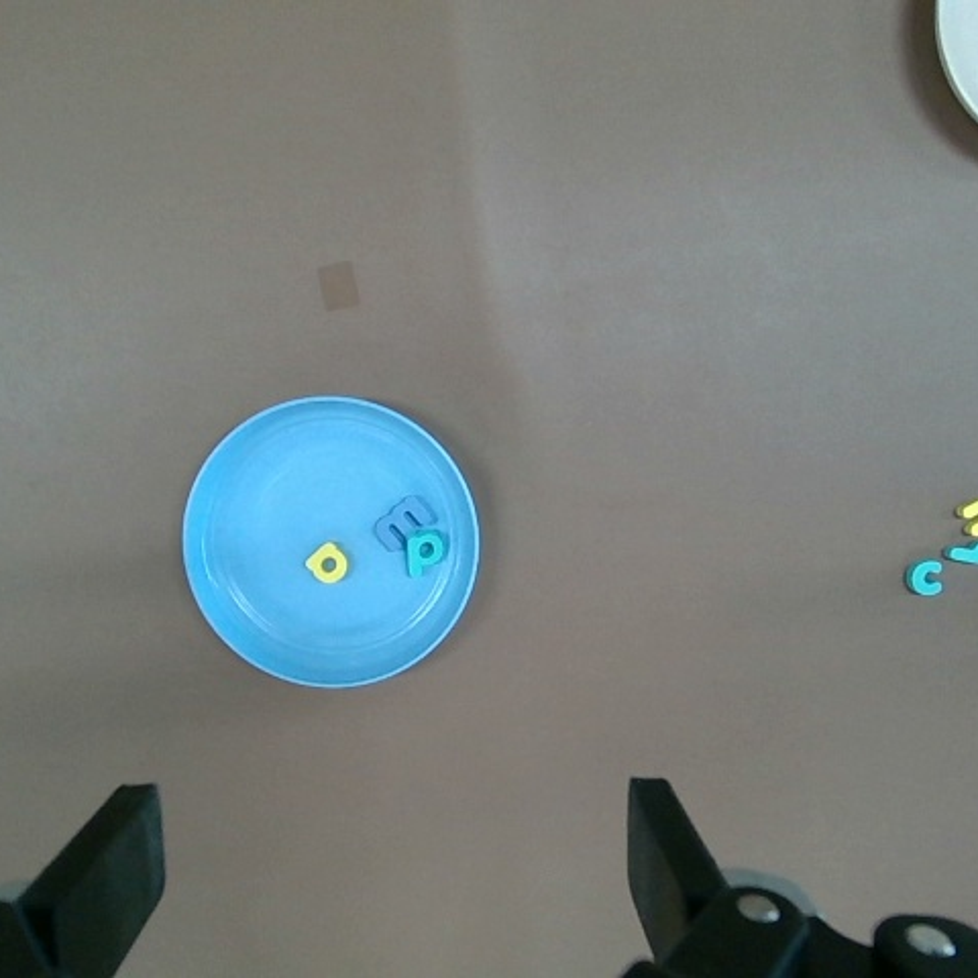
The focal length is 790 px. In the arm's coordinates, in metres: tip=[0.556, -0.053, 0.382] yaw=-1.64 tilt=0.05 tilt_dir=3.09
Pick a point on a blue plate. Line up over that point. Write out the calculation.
Blue plate: pixel (247, 469)
Going straight down, the gripper lands at: (433, 514)
Error right in the picture: about -0.126 m
Error up in the picture: about 0.033 m
Picture right, in the arm's axes = (cos(yaw), sin(yaw)) = (cos(-1.64), sin(-1.64)) = (-0.069, -0.998)
Picture up, in the arm's axes = (-sin(yaw), cos(yaw)) = (0.998, -0.069)
Move = error right * picture right + error up * picture up = -0.126 * (-0.069, -0.998) + 0.033 * (0.998, -0.069) = (0.042, 0.123) m
Target = tip + move = (0.556, -0.053) + (0.042, 0.123) = (0.598, 0.070) m
Distance to move = sqrt(0.042^2 + 0.123^2) = 0.130 m
Lined up before moving (within 0.02 m)? 0.130 >= 0.02, so no
